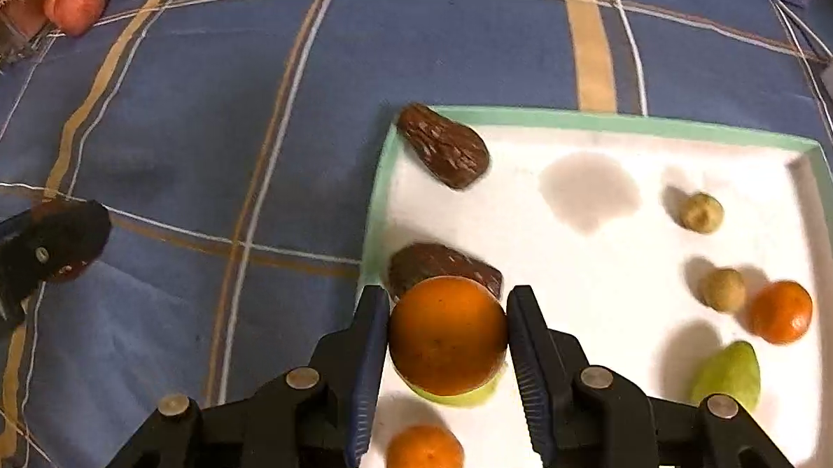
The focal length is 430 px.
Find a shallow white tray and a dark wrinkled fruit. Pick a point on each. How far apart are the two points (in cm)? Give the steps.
Shallow white tray: pixel (571, 210), depth ≈ 23.4 cm
Dark wrinkled fruit: pixel (454, 153), depth ≈ 21.9 cm
Offset across the image ≈ 7.3 cm
Depth offset = 23.4 - 21.9 = 1.5 cm
Total distance = √(offset across the image² + depth offset²) = √(7.3² + 1.5²) = 7.5 cm
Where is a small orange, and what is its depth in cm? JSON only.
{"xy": [781, 311], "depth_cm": 16.9}
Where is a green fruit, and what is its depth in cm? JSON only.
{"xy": [731, 371], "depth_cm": 15.8}
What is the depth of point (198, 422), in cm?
6.4
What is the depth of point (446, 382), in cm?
10.8
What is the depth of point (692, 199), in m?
0.214
